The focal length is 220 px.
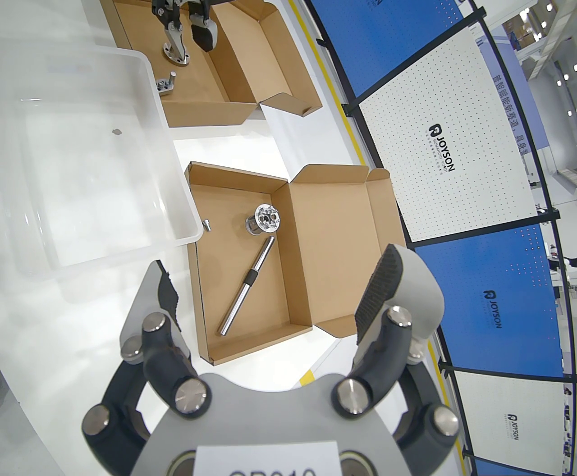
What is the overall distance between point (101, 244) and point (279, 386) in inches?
15.96

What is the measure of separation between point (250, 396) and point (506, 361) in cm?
275.6

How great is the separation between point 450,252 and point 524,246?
19.22 inches

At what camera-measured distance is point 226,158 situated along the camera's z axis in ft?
1.513

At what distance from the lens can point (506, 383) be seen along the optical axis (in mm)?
1715

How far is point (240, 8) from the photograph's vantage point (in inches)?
20.38

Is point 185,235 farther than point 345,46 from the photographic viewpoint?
No

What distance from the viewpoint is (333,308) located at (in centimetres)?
45.5

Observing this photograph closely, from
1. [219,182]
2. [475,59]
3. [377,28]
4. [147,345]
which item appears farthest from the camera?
[377,28]

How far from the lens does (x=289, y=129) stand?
1445mm

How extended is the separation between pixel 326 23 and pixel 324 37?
0.112m

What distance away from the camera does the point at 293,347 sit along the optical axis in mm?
475

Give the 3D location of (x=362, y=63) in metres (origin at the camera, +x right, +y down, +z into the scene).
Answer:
(0.677, -1.512, 1.772)

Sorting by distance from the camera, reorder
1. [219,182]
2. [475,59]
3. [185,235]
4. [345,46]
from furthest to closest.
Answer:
[345,46]
[475,59]
[219,182]
[185,235]

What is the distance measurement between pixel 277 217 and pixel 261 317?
201 mm

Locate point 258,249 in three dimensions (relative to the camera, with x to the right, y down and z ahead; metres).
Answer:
(-0.054, 0.023, 0.466)

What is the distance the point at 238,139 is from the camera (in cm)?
49.0

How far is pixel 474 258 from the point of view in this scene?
1723 mm

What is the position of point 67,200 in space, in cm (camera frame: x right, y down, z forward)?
(-30.5, -5.6, 29.2)

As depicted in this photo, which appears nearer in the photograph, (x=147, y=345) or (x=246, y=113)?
(x=147, y=345)

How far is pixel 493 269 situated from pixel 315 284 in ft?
6.586

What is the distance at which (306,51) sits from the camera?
5.783 feet

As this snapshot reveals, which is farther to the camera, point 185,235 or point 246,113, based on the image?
point 246,113
